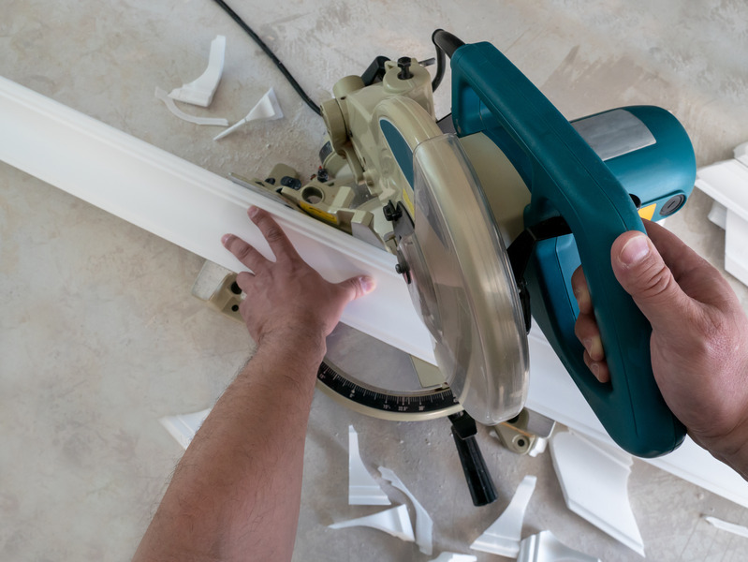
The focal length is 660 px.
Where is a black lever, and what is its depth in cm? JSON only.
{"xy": [472, 459], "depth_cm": 75.0}
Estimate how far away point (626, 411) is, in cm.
50.3
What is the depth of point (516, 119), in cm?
51.7
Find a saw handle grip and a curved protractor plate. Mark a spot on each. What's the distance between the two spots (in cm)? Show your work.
Saw handle grip: pixel (592, 231), depth ≈ 48.0 cm
Curved protractor plate: pixel (381, 378), depth ≈ 75.4 cm
Difference in the image plane ≈ 21.1 cm
Depth difference = 75.4 − 48.0 = 27.4 cm
Distance = √(difference in the image plane² + depth difference²) = √(21.1² + 27.4²) = 34.6 cm
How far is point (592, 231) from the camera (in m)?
0.480
